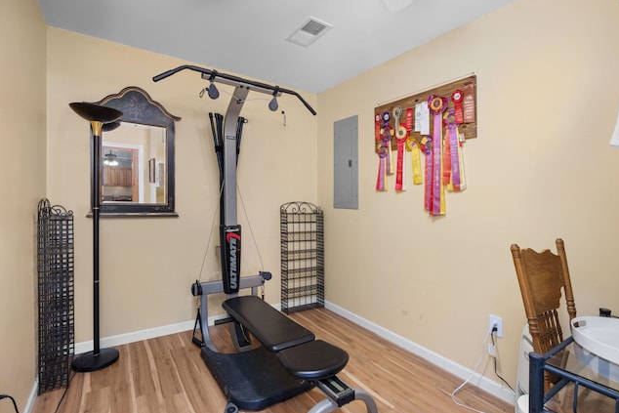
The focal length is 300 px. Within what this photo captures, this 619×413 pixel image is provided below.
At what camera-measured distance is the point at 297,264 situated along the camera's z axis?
3.53 metres

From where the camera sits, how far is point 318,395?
1.95 m

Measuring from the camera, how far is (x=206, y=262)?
2961 millimetres

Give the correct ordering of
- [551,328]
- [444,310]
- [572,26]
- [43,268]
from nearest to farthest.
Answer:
1. [551,328]
2. [572,26]
3. [43,268]
4. [444,310]

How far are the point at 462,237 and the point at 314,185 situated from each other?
191 centimetres

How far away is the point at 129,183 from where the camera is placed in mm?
2591

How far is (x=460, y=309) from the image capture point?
219 cm

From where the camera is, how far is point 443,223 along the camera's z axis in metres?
2.29

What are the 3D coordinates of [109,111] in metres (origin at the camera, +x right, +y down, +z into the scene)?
(-1.42, -0.67, 2.16)

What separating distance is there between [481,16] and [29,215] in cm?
315

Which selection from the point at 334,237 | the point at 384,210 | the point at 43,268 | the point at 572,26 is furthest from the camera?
the point at 334,237

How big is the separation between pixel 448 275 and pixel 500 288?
365mm

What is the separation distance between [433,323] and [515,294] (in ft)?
2.25

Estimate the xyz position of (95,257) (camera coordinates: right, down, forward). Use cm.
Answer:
(-159, 38, 225)

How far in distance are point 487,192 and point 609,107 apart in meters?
0.72

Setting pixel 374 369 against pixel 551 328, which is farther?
pixel 374 369

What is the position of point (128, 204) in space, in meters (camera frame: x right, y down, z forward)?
(-1.54, -0.02, 2.59)

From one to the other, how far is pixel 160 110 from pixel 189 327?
2015 mm

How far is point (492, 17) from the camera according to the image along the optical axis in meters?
1.98

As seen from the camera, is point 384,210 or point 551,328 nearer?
point 551,328

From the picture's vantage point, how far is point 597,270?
5.12 feet

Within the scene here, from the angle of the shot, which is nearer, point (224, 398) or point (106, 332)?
point (224, 398)

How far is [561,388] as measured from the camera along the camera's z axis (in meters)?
0.98
